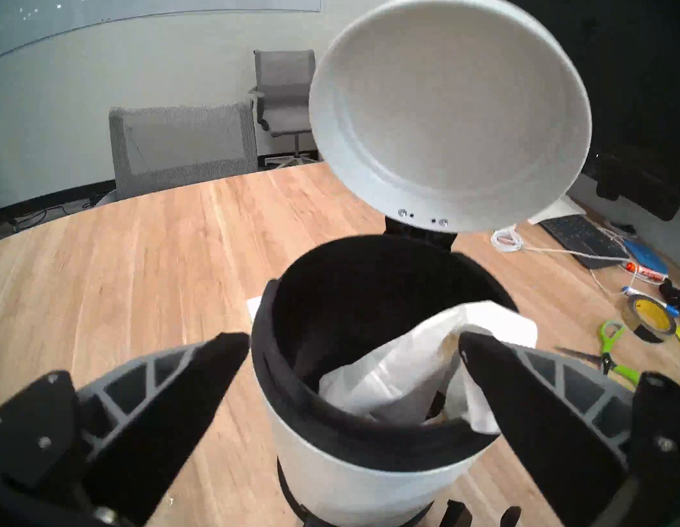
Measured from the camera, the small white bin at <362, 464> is 13.1cm away.
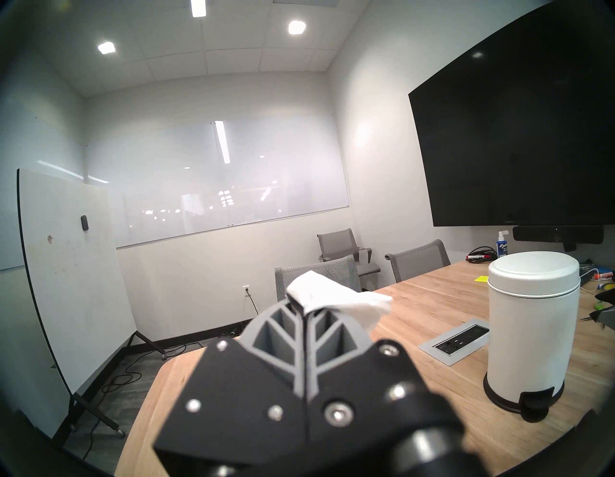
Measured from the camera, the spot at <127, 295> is 233.6cm away.
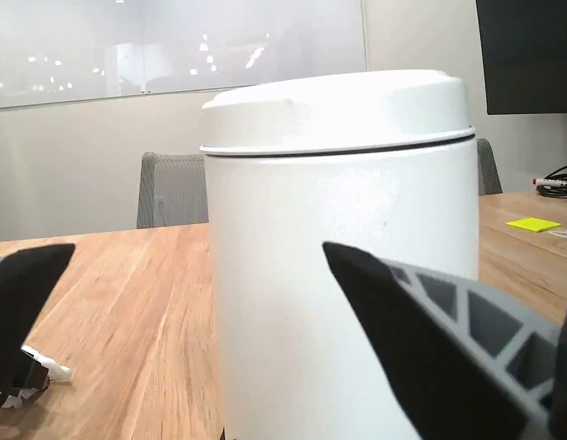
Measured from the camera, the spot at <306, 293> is 21.5cm away.
